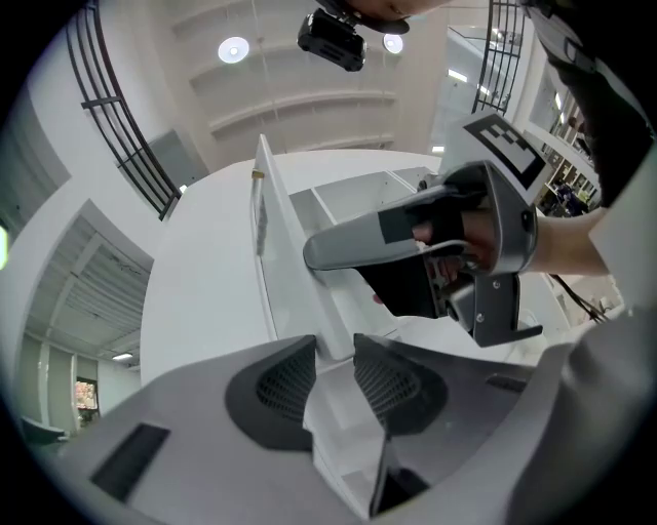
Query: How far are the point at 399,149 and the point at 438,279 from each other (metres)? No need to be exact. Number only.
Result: 6.27
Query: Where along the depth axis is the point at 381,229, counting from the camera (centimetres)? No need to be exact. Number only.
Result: 8
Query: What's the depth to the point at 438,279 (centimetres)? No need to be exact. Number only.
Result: 11
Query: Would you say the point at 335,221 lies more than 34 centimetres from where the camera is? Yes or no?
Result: yes
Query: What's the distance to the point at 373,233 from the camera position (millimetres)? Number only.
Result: 86
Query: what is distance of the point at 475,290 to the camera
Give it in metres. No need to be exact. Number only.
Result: 0.07
